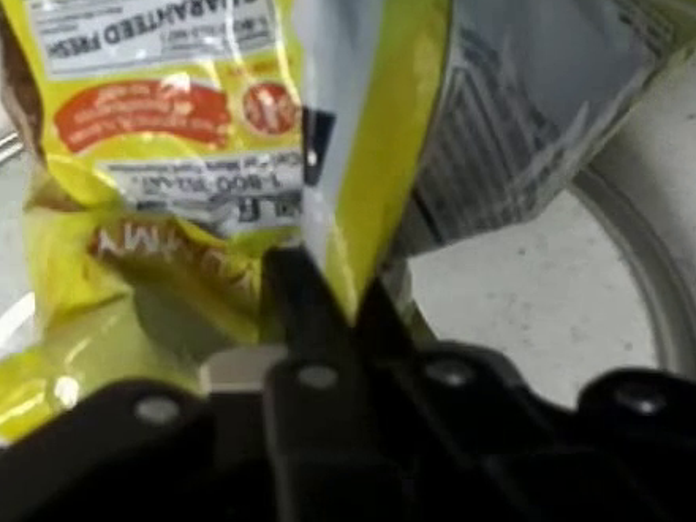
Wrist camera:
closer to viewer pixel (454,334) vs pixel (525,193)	Pixel (525,193)
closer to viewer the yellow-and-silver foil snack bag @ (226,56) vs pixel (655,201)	The yellow-and-silver foil snack bag @ (226,56)
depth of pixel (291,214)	163 mm
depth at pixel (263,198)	163 mm
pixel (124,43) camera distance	159 mm
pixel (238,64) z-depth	158 mm
